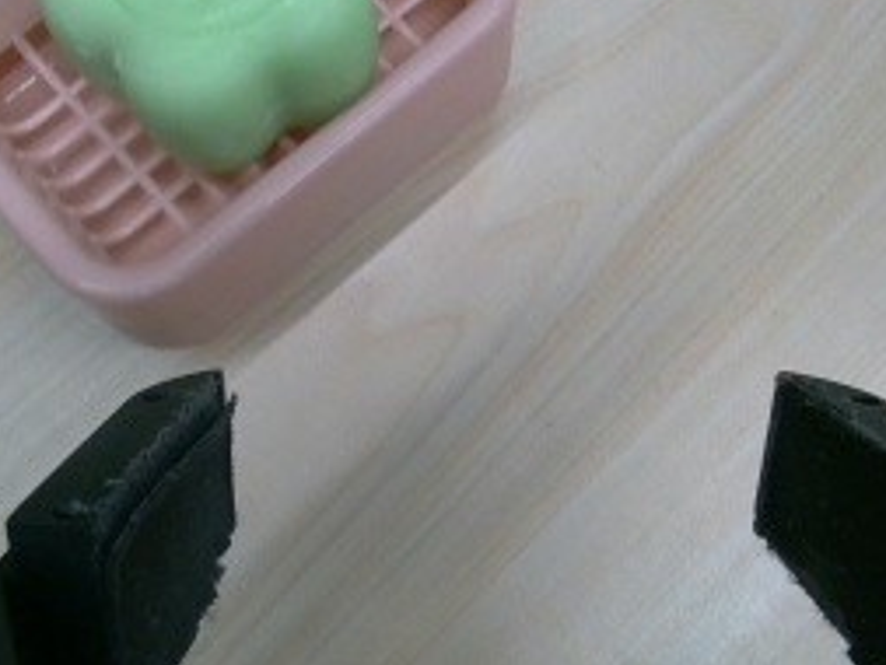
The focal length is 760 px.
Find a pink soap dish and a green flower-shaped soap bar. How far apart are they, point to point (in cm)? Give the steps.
Pink soap dish: pixel (148, 274), depth: about 14.8 cm
Green flower-shaped soap bar: pixel (225, 36), depth: about 13.9 cm
Difference in the image plane: about 4.6 cm
Depth difference = 14.8 - 13.9 = 0.9 cm
Total distance = sqrt(difference in the image plane^2 + depth difference^2) = sqrt(4.6^2 + 0.9^2) = 4.7 cm
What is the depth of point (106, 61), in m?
0.144
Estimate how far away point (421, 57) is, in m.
0.159
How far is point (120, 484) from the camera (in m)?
0.069
